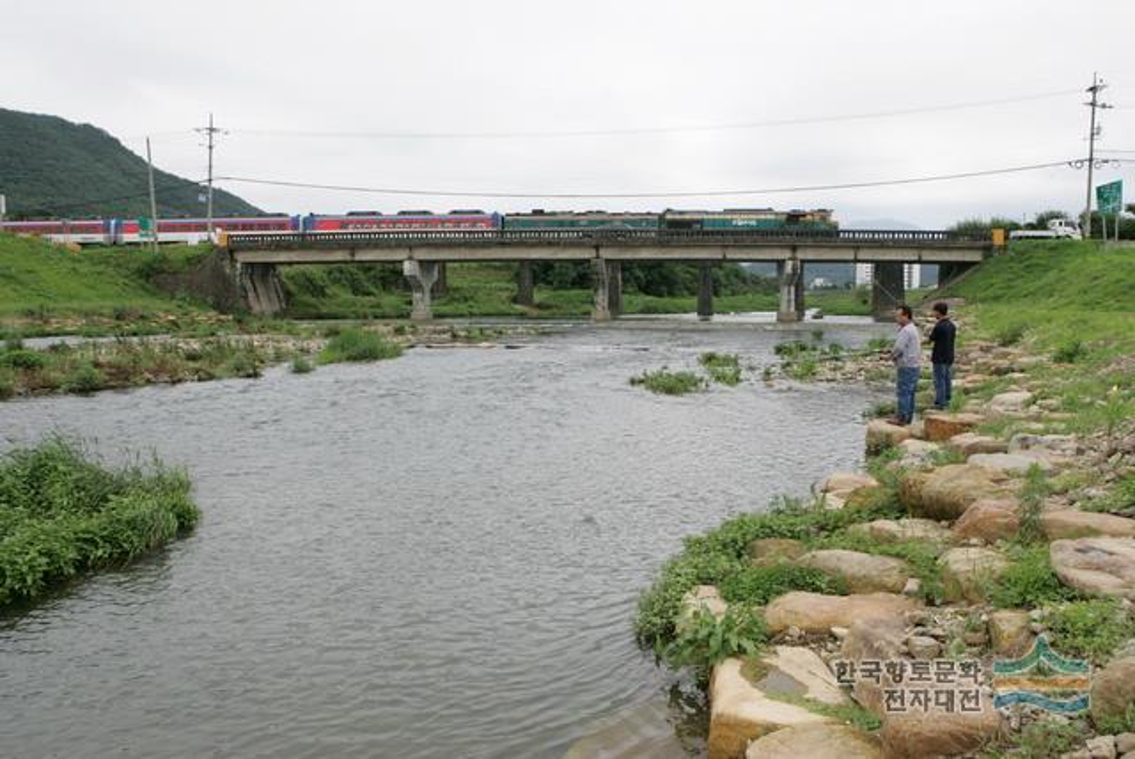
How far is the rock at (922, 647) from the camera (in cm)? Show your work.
Edges: (906, 647), (942, 647)
Physical span ~ 29.3 cm
Apparent span = 942 - 906 = 36 px
Focal length ~ 890 px
Depth = focal length * physical span / apparent span = 890 * 29.3 / 36 = 724.4 cm
